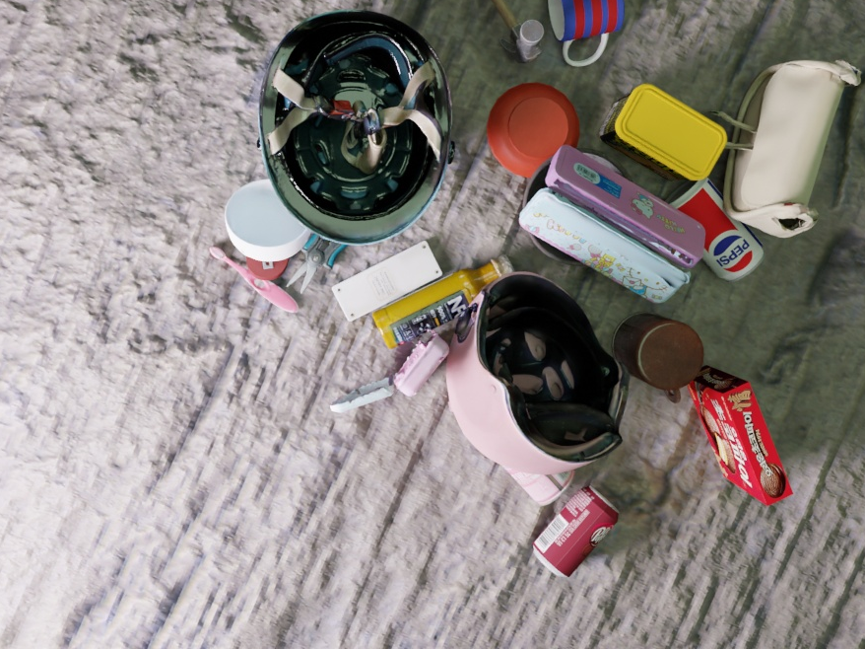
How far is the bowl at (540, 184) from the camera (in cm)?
114.8
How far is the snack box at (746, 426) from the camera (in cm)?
115.9
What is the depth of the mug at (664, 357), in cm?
115.7
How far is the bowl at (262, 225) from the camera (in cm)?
110.8
